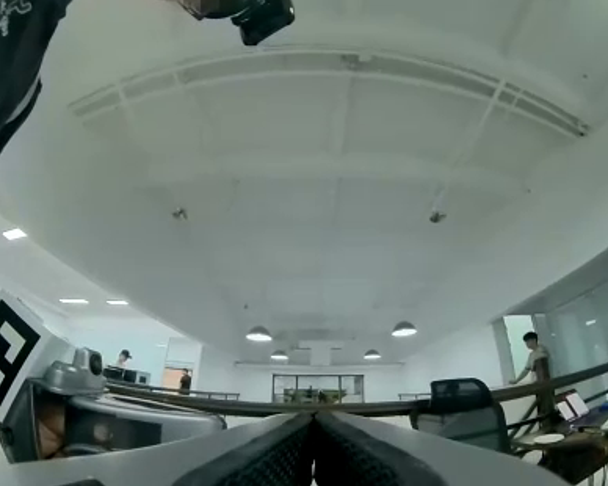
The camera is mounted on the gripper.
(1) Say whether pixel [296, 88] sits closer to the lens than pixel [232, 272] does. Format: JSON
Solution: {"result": true}
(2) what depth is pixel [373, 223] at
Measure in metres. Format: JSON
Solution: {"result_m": 3.42}
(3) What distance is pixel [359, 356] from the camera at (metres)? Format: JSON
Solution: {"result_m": 5.61}
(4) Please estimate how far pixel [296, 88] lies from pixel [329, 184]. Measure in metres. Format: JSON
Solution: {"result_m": 1.16}
